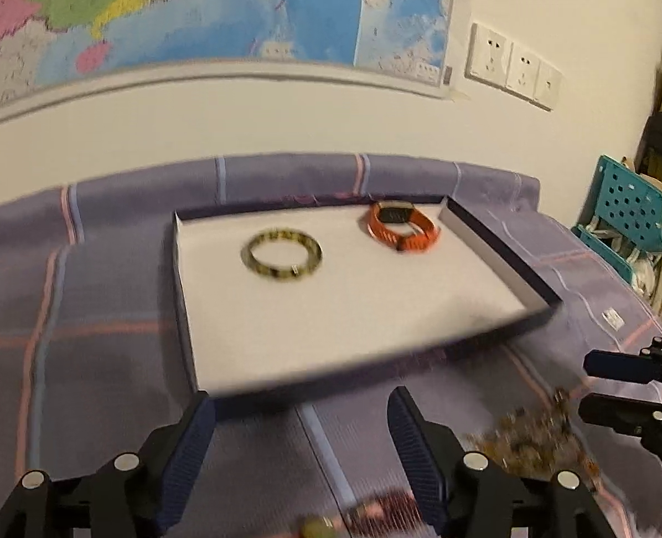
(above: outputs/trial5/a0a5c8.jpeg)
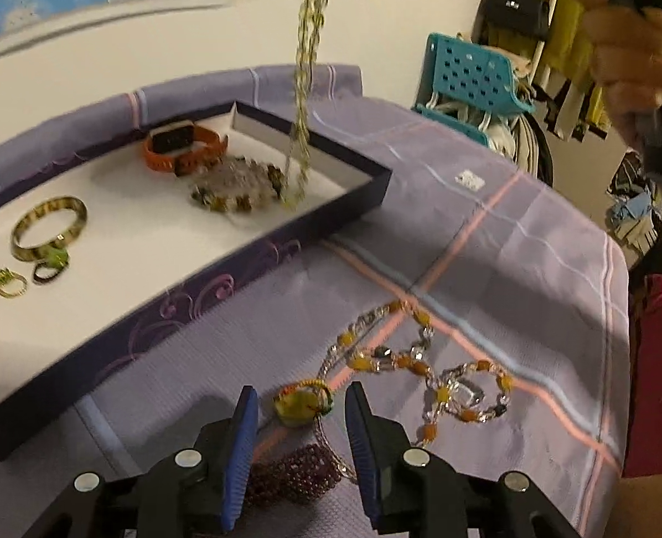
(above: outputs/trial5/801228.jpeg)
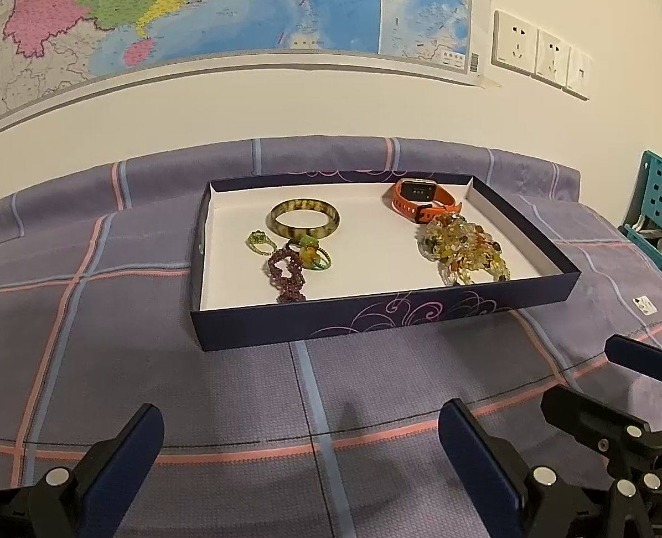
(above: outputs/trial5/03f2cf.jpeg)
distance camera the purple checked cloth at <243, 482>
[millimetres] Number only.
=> 126
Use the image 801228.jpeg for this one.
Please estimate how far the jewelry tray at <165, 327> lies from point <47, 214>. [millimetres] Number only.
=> 160
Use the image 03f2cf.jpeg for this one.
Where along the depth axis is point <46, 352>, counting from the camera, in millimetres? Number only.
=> 164
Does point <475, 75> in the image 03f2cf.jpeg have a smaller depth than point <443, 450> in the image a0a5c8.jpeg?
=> No
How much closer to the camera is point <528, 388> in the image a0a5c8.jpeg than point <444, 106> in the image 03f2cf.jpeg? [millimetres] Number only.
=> 211
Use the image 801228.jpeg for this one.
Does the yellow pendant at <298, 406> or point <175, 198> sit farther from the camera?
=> point <175, 198>
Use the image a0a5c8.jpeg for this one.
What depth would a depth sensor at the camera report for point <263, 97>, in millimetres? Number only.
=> 332
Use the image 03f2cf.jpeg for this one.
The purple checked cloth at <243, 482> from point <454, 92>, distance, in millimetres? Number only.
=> 494
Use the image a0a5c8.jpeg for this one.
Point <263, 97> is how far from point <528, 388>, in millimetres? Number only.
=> 367
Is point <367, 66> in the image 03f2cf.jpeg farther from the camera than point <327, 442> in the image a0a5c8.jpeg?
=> Yes
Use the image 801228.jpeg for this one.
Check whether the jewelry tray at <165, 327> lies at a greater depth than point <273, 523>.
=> Yes
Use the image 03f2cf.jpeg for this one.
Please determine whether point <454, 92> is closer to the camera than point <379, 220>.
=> No
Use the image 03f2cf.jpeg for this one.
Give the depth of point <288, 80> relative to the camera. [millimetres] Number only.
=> 357
